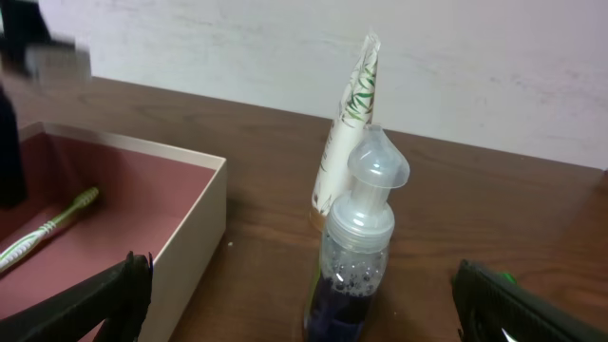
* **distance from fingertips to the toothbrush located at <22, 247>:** 28.7 cm
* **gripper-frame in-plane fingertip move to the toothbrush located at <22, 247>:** left: 23.6 cm, then down: 9.5 cm
